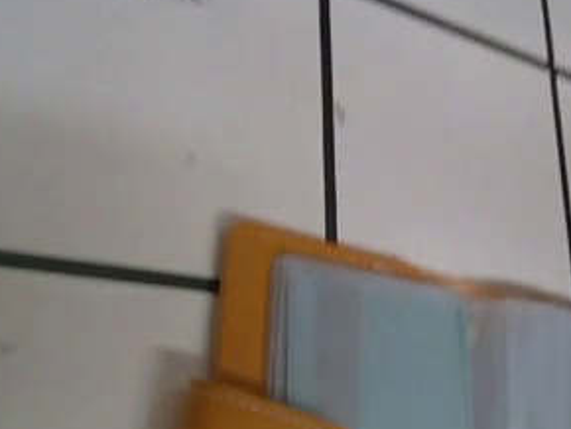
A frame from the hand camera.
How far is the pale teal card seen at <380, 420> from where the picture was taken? About 19.0 cm
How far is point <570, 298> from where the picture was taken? About 25.4 cm
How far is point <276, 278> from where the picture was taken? About 19.4 cm
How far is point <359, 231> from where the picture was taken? About 21.8 cm
